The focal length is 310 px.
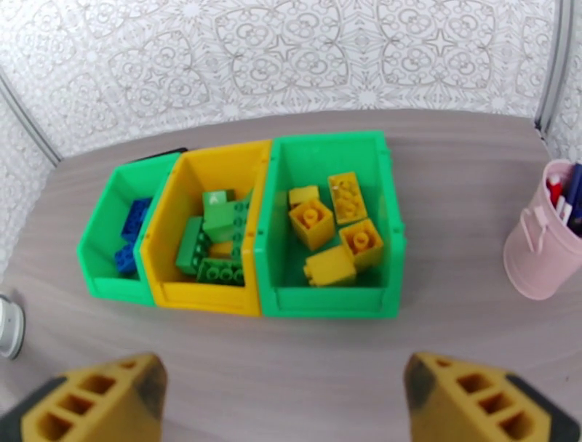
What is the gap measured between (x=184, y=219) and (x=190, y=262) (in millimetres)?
59

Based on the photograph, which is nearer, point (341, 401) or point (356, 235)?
point (341, 401)

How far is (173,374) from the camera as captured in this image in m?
0.277

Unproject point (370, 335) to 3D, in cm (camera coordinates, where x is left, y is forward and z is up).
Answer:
(-7.7, 26.2, -10.5)

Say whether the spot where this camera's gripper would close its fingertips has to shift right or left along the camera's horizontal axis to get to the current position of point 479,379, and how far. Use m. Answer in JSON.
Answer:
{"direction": "right", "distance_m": 0.055}

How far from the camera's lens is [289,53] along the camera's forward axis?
0.414 m

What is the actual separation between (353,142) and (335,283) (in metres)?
0.146

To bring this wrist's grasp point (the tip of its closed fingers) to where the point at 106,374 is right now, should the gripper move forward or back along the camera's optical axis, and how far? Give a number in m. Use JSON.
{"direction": "back", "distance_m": 0.022}

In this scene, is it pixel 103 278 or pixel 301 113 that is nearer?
pixel 103 278

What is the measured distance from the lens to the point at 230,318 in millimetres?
303

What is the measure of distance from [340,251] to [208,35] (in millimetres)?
385

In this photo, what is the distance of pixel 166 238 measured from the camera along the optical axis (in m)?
0.308

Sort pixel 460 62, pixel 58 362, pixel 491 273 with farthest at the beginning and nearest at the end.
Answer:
1. pixel 460 62
2. pixel 58 362
3. pixel 491 273

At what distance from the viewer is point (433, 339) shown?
0.242 m

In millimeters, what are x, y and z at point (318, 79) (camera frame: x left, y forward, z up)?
(-49, 446, 230)

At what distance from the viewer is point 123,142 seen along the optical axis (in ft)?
2.034

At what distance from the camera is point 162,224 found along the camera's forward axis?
11.89 inches

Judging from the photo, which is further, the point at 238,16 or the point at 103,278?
the point at 238,16

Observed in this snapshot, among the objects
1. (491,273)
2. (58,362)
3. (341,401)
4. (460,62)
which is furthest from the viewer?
(460,62)

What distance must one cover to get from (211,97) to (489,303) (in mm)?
527

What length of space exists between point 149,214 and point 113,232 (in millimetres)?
112

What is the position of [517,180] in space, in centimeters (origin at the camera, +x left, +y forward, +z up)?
(-30.9, 31.1, 5.7)

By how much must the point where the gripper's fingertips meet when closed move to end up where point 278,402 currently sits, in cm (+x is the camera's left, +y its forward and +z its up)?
(1.0, 15.3, -11.6)

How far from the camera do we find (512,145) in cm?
34.5

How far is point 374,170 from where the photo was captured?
331 millimetres

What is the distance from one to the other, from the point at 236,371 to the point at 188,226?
171mm

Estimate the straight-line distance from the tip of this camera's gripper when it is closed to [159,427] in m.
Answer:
0.052
